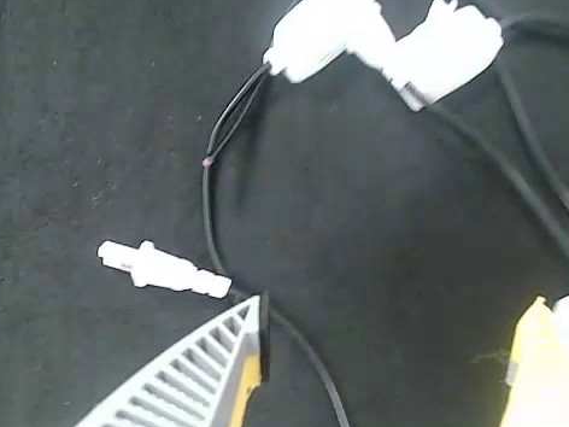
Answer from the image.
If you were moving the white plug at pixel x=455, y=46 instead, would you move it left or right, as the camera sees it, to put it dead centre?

left

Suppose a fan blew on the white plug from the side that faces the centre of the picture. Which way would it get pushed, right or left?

right

